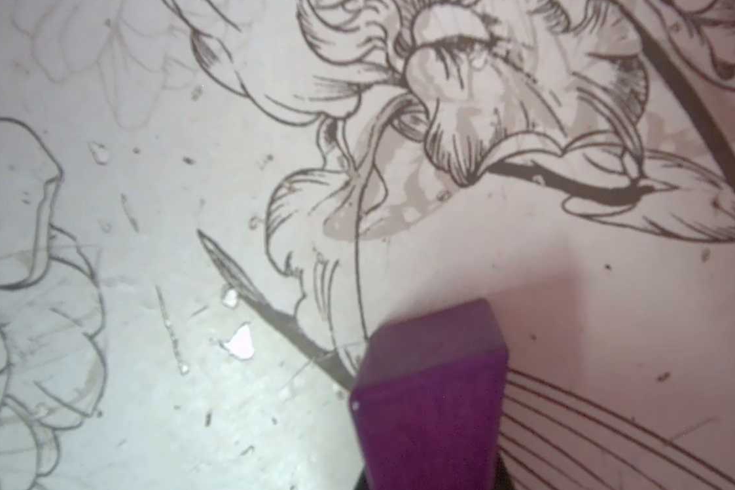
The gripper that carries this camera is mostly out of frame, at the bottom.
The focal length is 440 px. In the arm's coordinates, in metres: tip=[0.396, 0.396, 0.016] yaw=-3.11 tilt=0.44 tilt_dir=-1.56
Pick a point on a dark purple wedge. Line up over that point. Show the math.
Dark purple wedge: at (432, 441)
Going straight down, the gripper lands at: (435, 465)
Offset right in the picture: about -0.001 m
Offset up in the picture: about 0.018 m
Picture right, in the arm's axes = (cos(yaw), sin(yaw)) = (cos(-3.11), sin(-3.11)) = (-1.000, -0.032)
Picture up, in the arm's axes = (-sin(yaw), cos(yaw)) = (0.032, -1.000)
Move = offset right * picture right + offset up * picture up = -0.001 * (-1.000, -0.032) + 0.018 * (0.032, -1.000) = (0.002, -0.018) m
Target = tip + move = (0.396, 0.396) + (0.002, -0.018) = (0.398, 0.378) m
Distance to move = sqrt(0.002^2 + (-0.018)^2) = 0.018 m
Already lined up (within 0.02 m)? 0.018 < 0.02, so yes
